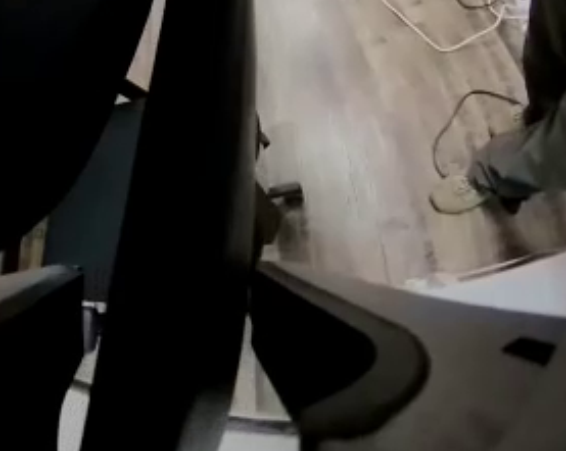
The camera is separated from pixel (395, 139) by 1047 millimeters.
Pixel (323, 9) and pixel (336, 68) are 309 millimeters apart.
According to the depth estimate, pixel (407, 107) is 1046 millimeters from the camera.
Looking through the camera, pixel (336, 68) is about 1102 millimeters away.
